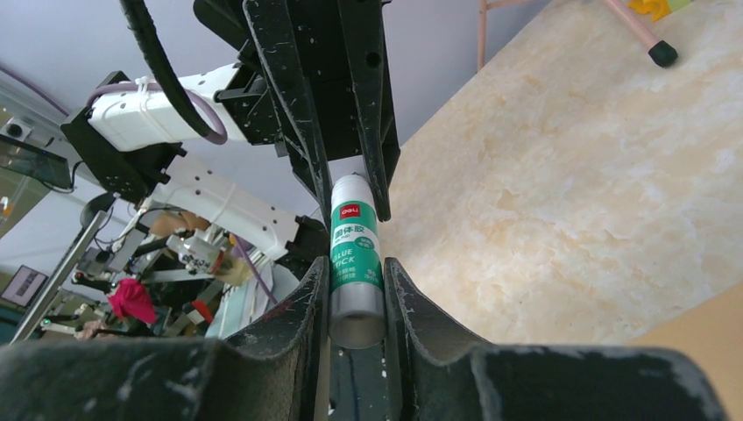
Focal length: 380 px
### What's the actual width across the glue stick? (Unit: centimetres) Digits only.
1.7

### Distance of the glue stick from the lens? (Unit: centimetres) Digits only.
11.7

